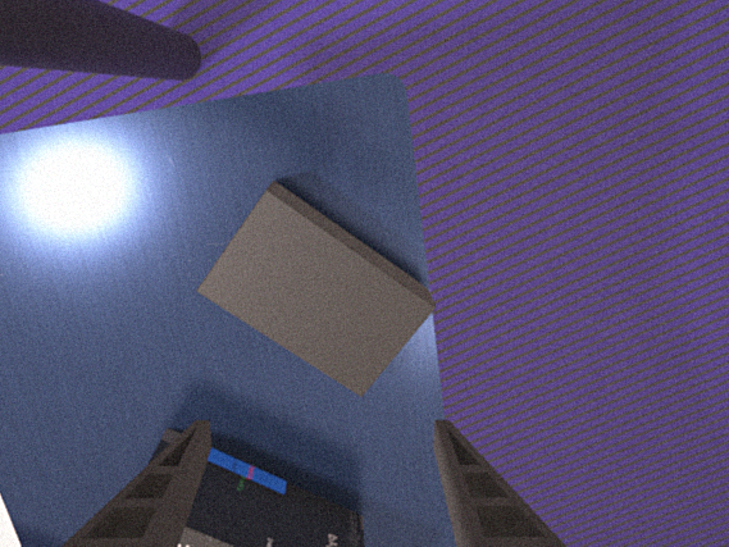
Tell me the distance from the camera to the box at (x=317, y=290). Use millimetres.
341 millimeters
I'm trying to aim at the spot at (x=318, y=154) — tell me the sideways and up/down shift. Use millimetres.
11 millimeters left, then 54 millimeters up
how far to the spot at (x=196, y=317) from the fingertips
Use millimetres.
261 millimeters
from the fingertips, is the spot at (x=228, y=497) under 640 millimeters away
yep
How much left-right adjustment before the fingers are lined up with the box at (x=317, y=290), in millimetres?
11 millimeters left
Given the gripper's current pointing direction, how far ahead of the fingertips is the spot at (x=318, y=154), in millimetres?
230 millimeters
